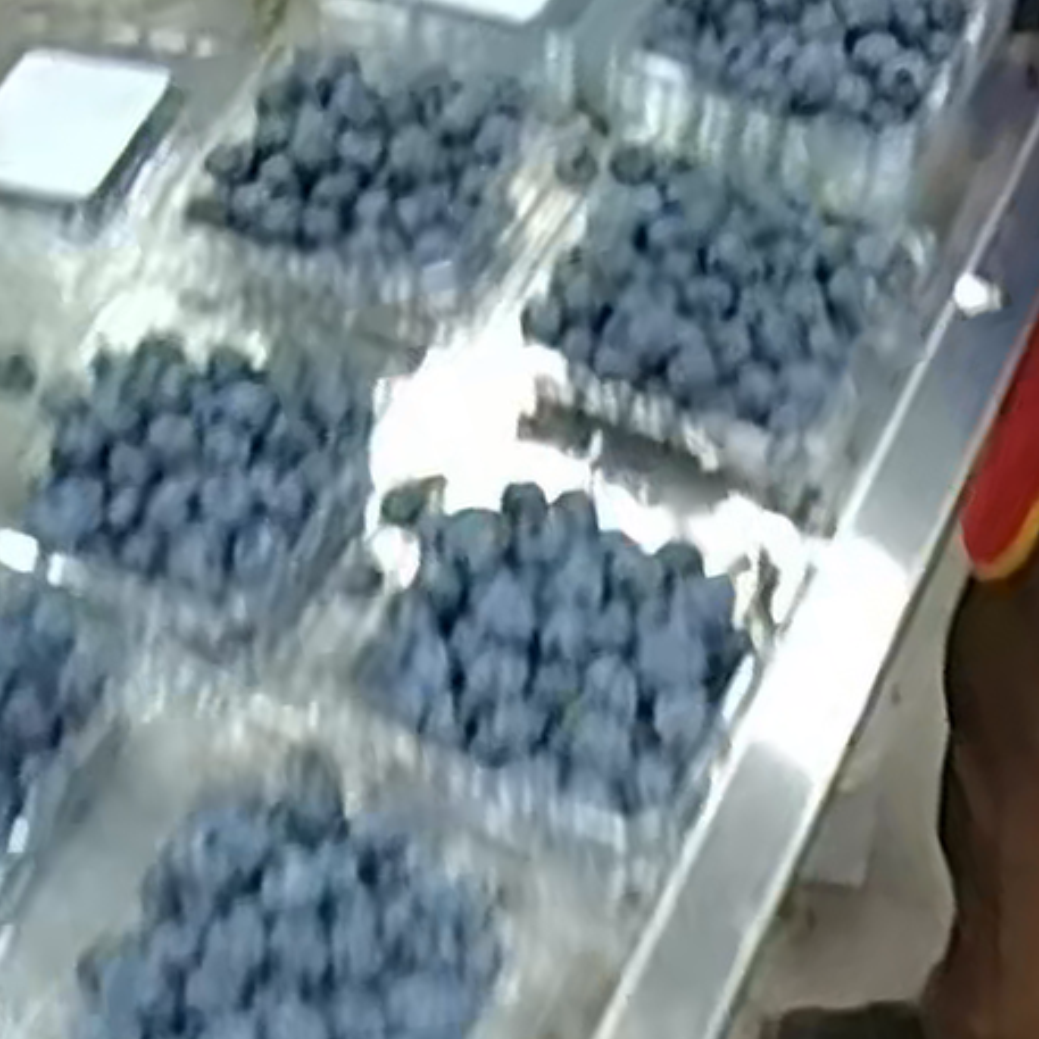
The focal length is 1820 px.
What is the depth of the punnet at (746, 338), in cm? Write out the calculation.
Endpoints: (570, 246), (892, 410)
Physical span ≈ 12.0 cm
Apparent span = √((892 − 570)² + (410 − 246)²) = 361 px
Depth = focal length × physical span / apparent span = 1820 × 12.0 / 361 = 60.5 cm
